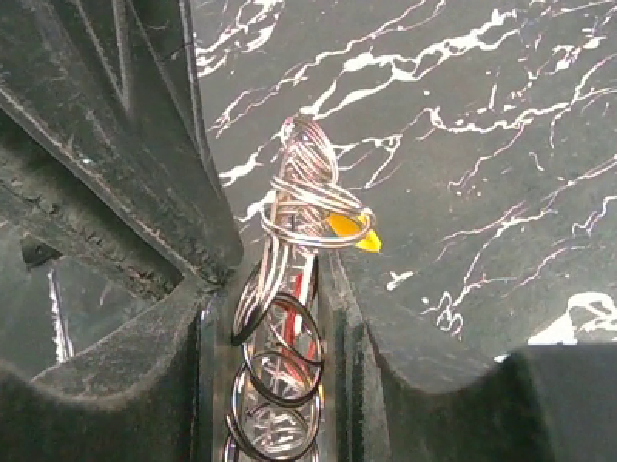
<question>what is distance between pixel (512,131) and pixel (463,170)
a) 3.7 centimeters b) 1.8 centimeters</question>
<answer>a)</answer>
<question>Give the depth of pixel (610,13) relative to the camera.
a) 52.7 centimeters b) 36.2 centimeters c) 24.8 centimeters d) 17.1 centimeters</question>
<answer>b)</answer>
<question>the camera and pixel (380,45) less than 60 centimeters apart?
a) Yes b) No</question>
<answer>a)</answer>
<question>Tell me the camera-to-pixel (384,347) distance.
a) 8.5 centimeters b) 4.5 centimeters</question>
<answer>a)</answer>
